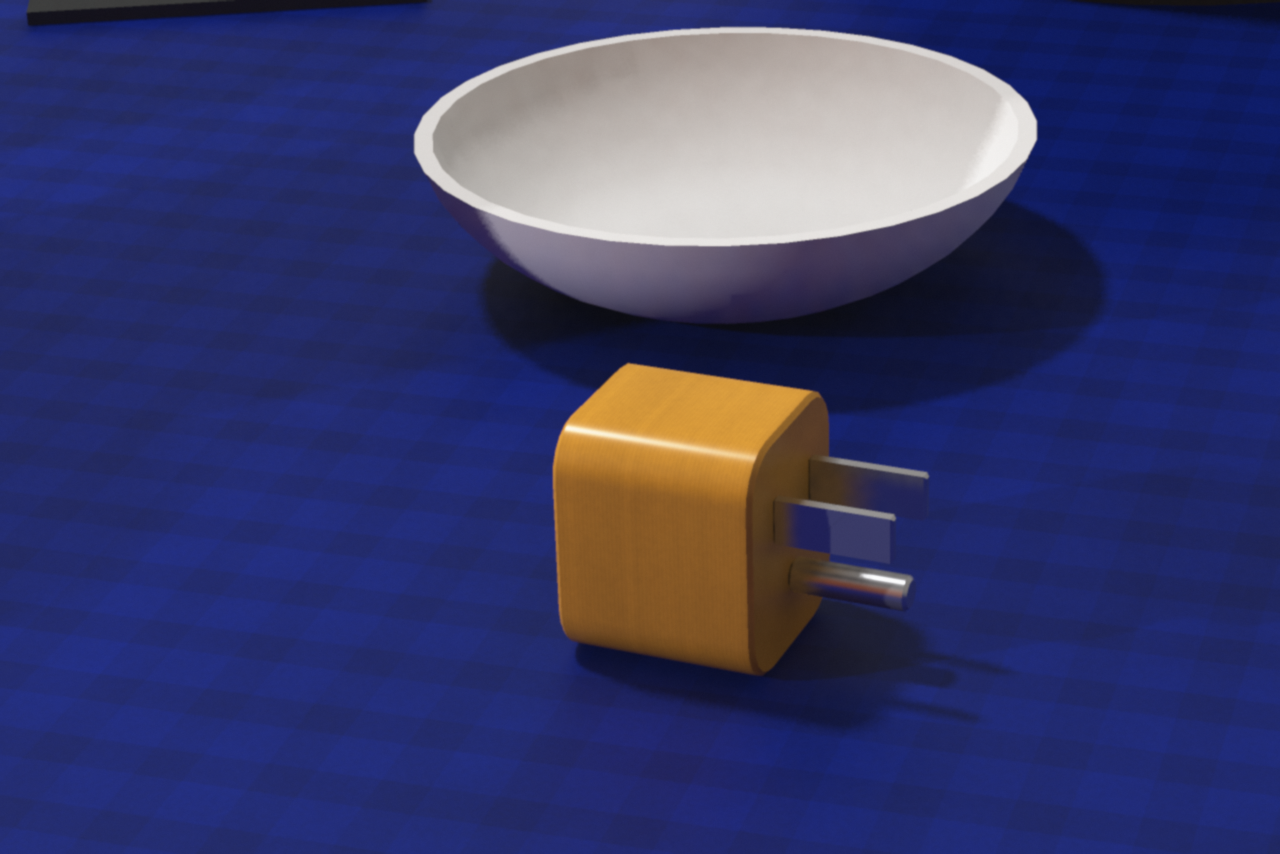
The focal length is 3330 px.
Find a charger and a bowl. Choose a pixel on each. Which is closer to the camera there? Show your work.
Charger: pixel (716, 519), depth ≈ 42.0 cm
Bowl: pixel (726, 167), depth ≈ 58.4 cm
Comparison: 42.0 < 58.4
Closer: charger
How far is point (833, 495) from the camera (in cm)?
43.5
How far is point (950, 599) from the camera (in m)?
0.450
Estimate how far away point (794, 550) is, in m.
0.435
